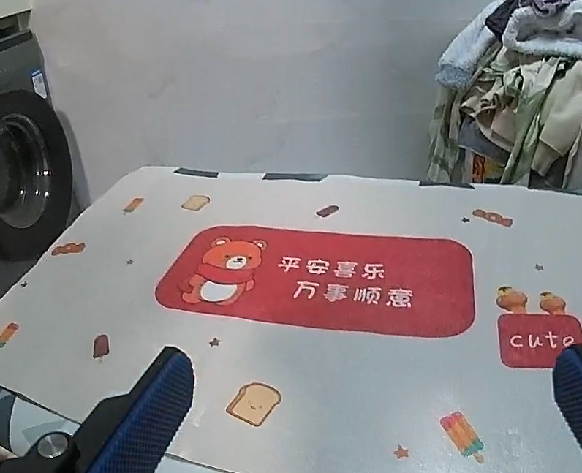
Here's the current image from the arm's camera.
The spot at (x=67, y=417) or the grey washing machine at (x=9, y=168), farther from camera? The grey washing machine at (x=9, y=168).
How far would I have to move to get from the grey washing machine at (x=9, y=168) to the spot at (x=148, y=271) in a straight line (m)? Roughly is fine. 0.97 metres.
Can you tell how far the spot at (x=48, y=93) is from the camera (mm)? 1329 millimetres.
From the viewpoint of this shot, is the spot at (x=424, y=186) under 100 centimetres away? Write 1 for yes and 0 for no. 1
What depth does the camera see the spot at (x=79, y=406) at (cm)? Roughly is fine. 41 centimetres.
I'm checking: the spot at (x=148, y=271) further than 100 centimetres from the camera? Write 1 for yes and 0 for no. 0
